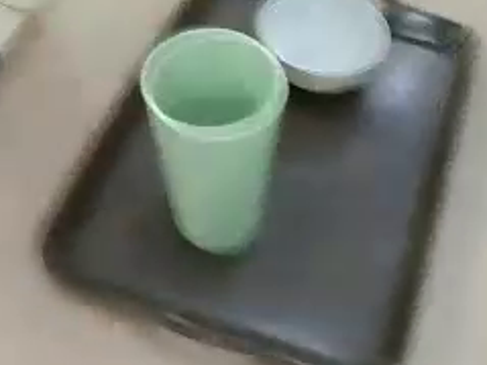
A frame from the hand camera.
check: width of the sage green cup at (x=212, y=84) < 0.1 m? True or false? Answer: True
Depth to the sage green cup at (x=212, y=84), please. I need it in meters. Number only. Answer: 0.502
